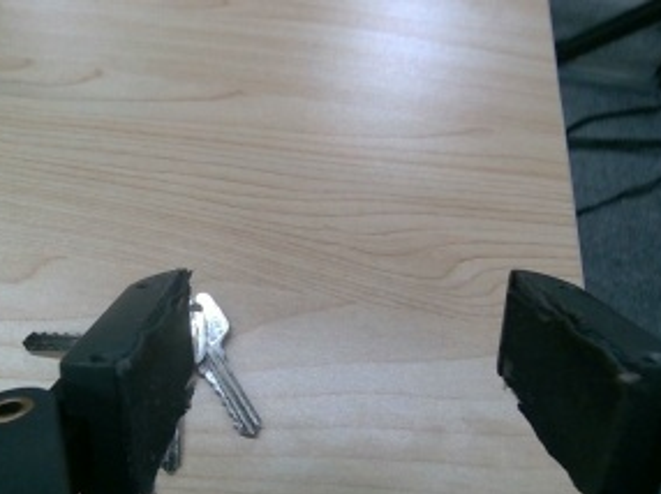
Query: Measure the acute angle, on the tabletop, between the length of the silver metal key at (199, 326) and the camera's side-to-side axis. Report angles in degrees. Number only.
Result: 65
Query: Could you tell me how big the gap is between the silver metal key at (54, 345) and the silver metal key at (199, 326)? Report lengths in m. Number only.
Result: 0.038
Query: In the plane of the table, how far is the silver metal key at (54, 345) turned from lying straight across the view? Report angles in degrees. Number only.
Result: 4
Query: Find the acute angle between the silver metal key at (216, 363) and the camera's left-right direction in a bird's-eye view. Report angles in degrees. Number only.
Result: 67
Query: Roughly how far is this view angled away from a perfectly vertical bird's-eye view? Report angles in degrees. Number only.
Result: 31
